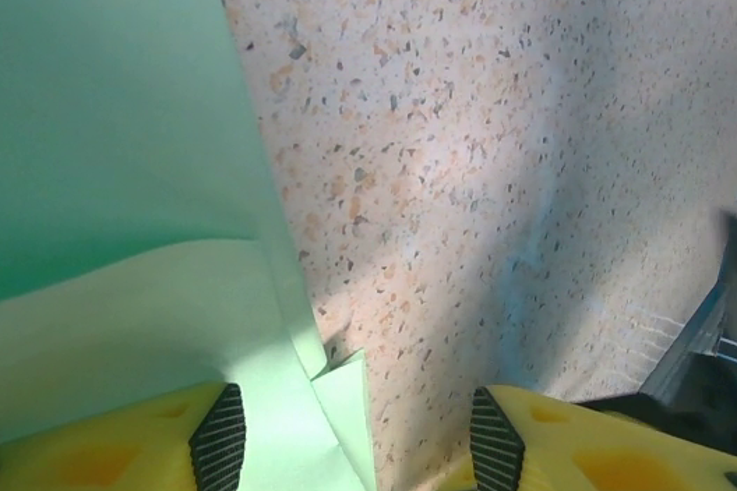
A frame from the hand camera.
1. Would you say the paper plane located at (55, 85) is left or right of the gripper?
left
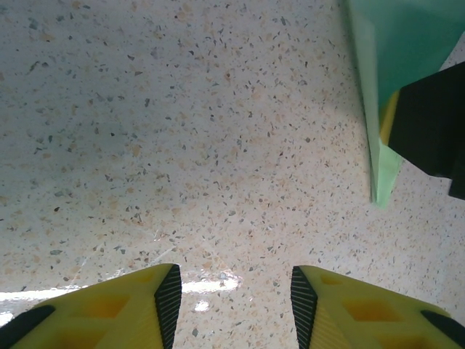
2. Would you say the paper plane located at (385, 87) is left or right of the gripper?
right
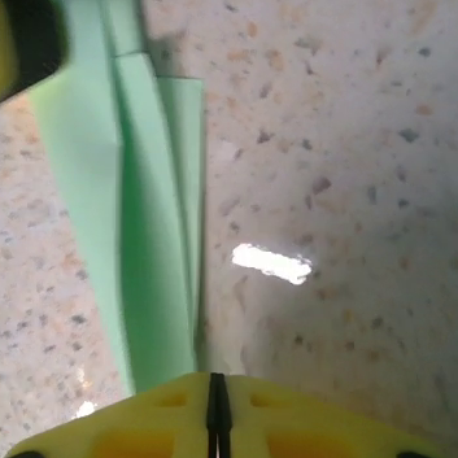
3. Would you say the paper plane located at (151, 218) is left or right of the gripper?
left
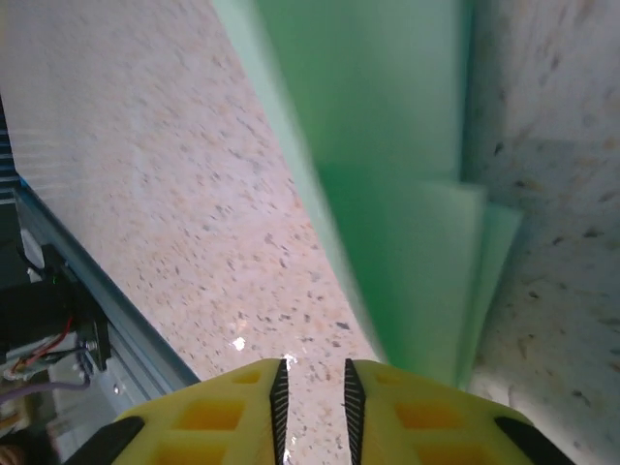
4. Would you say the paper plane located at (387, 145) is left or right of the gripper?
right
